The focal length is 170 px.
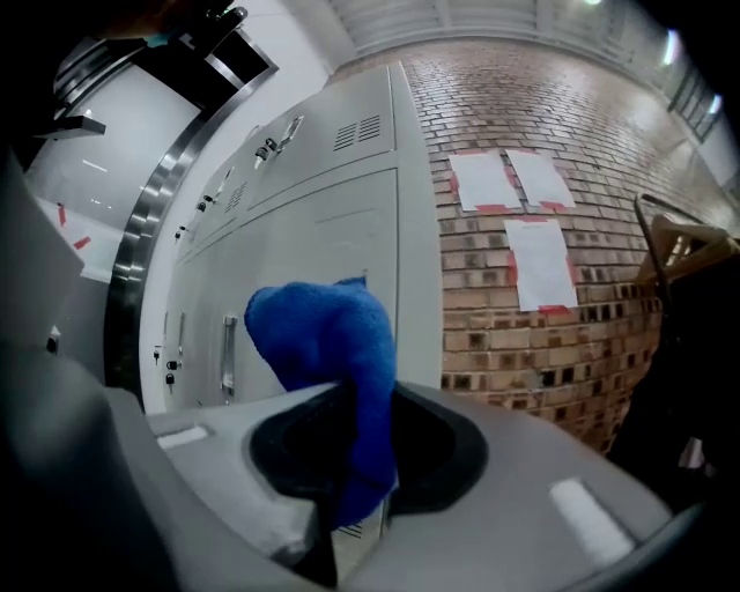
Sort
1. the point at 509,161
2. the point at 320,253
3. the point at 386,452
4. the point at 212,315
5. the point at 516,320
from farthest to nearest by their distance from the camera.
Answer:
the point at 509,161 > the point at 516,320 > the point at 212,315 > the point at 320,253 > the point at 386,452

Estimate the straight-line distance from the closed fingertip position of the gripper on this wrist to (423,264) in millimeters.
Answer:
89

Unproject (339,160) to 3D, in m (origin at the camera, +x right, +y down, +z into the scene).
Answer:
(-0.040, -0.167, 0.183)

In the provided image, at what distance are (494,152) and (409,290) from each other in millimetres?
861

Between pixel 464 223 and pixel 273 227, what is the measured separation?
1.849 ft

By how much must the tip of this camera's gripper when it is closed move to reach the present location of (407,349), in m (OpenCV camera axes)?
(0.031, -0.015, 0.008)

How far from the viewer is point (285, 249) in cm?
18.1

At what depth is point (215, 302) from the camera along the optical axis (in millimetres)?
230

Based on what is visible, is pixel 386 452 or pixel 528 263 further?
pixel 528 263

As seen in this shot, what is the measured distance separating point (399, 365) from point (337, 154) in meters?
0.251

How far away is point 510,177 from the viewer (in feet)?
1.570

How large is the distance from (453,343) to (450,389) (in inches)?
5.29

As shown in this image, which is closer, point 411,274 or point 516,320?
point 411,274

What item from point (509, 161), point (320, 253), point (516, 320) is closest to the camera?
point (320, 253)

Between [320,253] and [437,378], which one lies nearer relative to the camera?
[437,378]

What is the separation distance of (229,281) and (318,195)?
0.185 m

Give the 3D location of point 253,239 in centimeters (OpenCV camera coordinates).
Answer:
(-16.7, -7.8, 21.4)

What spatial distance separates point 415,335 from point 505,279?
19.84 inches

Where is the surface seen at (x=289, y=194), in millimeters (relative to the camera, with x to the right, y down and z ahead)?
(-111, -135, 204)

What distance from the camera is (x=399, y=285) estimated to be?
0.126 m

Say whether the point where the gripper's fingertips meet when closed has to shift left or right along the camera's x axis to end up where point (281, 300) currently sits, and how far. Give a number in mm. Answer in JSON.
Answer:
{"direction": "left", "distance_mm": 52}

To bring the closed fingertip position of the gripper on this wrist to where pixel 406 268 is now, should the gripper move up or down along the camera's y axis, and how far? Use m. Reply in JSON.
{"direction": "up", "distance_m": 0.072}

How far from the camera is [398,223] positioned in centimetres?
13.5

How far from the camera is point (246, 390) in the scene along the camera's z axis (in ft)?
0.550

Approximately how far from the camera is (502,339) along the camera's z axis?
422mm

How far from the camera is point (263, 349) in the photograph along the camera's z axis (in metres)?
0.107

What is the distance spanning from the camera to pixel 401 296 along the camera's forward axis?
0.405ft
